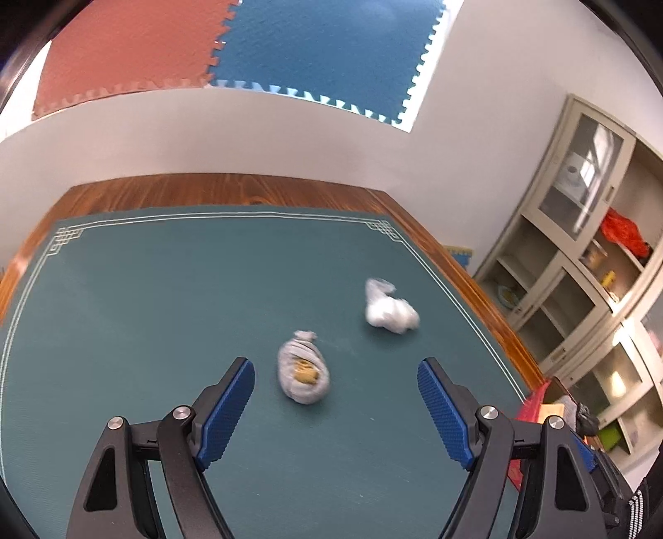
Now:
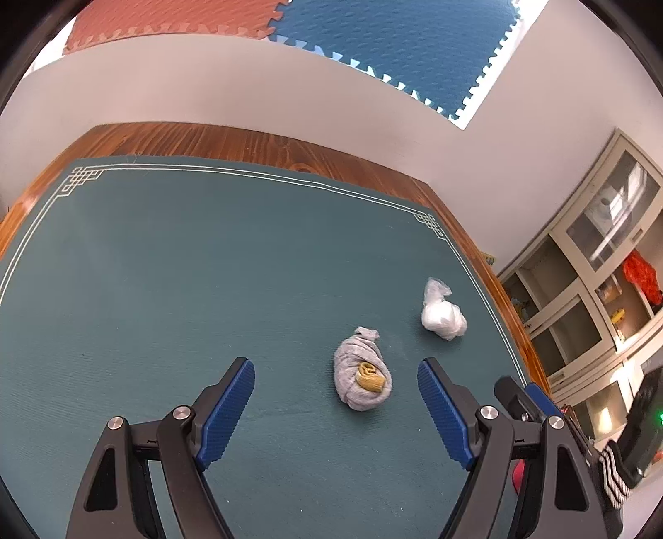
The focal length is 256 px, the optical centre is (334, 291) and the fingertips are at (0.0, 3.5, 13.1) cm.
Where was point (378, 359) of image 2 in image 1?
[314, 356]
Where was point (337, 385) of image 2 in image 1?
[280, 382]
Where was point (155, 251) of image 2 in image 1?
[131, 291]
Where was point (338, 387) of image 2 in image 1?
[281, 384]
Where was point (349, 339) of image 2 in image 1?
[287, 342]
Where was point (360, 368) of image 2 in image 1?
[297, 365]
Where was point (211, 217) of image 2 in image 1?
[175, 258]
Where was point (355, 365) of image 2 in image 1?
[292, 363]
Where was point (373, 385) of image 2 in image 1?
[309, 378]
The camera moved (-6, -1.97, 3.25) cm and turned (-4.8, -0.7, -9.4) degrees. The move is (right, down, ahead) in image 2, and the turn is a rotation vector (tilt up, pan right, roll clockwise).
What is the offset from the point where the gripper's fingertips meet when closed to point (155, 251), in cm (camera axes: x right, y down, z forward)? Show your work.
Same point in image 1: (131, 291)
Lens distortion: too large to triangulate
Depth ≈ 20.9 cm
Right of the camera ≈ -18.0 cm
Down from the camera ≈ -4.1 cm
From the fingertips = (right, down, depth) - fingertips = (-18.0, -4.1, 20.9) - (0.0, 3.5, 13.1) = (-18.0, -7.6, 7.8) cm
If I closed now, would that point be between the fingertips? no
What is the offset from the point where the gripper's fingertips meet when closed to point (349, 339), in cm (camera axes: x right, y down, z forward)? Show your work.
Same point in image 1: (287, 342)
Lens distortion: small
Corrected for the turn = (287, 342) rotated by (4.8, 0.7, 9.4) degrees = (285, 312)
Parallax in x = 285 - 349 = -64 px
Pixels from centre = 285 - 334 = -49 px
Depth = (focal length * move right - pixels from centre * move ahead) / parallax = (256 * (-6) - (-49) * 3.25) / (-64) = (-1536 - (-159.25)) / (-64) = -1376.75 / (-64) = 21.5 cm
Right of the camera = (x - centre x) * depth / focal length = (349 - 334) * 21.5 / 256 = 1.3 cm
Down from the camera = (y - centre y) * depth / focal length = (339 - 291) * 21.5 / 256 = 4.0 cm
From the fingertips = (right, down, depth) - fingertips = (1.3, 4.0, 21.5) - (0.0, 3.5, 13.1) = (1.3, 0.5, 8.4) cm
If I closed now, would that point be between the fingertips? no
